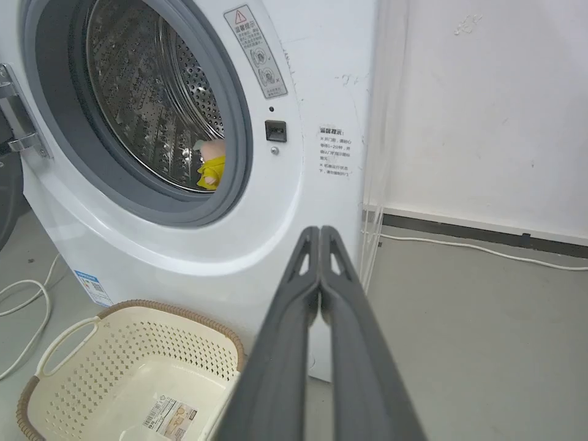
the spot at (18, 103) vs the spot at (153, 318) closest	the spot at (18, 103)
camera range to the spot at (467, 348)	59.6 cm
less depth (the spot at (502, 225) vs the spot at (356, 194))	the spot at (356, 194)
